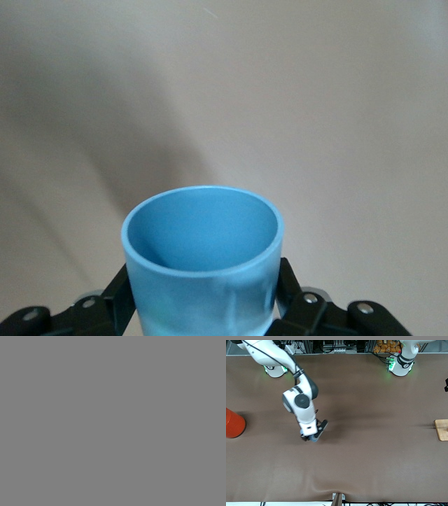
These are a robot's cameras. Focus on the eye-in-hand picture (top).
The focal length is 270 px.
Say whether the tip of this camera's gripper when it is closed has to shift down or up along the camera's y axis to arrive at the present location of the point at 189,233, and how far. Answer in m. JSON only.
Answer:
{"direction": "up", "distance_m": 0.020}

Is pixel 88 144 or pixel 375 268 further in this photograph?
pixel 375 268

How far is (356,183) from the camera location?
0.994 ft

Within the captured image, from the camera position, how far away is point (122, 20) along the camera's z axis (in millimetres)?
248

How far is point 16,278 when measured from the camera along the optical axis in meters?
0.260

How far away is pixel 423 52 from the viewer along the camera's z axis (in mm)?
296

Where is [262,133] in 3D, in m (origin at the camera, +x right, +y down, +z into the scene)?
(0.038, -0.037, 0.281)

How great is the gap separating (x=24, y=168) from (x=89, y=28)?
0.144 metres

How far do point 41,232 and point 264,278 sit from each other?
0.243 meters

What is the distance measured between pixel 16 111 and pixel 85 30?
0.098 m

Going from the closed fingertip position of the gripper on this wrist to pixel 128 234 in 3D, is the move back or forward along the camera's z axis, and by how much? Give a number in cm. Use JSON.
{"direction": "back", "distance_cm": 4.1}

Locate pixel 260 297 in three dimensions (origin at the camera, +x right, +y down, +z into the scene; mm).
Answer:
(15, 55, 115)

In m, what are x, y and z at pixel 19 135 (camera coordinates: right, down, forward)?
(-0.190, -0.032, 0.247)

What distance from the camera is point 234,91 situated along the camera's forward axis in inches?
10.70

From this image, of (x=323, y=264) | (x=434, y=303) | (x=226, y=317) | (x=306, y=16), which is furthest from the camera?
(x=434, y=303)

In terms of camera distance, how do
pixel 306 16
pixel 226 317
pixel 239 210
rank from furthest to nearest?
pixel 306 16, pixel 239 210, pixel 226 317

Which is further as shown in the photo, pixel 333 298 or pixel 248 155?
pixel 333 298

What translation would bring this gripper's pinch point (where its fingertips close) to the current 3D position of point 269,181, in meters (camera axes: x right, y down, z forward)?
(0.057, -0.046, 0.124)

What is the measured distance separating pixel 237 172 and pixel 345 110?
0.440ft

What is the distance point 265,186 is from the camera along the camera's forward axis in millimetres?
287

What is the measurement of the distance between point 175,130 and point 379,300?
1.024 ft

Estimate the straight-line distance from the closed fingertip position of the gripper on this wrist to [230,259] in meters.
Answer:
0.016

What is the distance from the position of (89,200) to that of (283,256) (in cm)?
21.0

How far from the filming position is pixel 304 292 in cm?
11.4

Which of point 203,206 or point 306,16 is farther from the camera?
point 306,16

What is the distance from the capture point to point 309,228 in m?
0.300

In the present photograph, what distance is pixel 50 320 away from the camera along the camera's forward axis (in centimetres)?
10.5
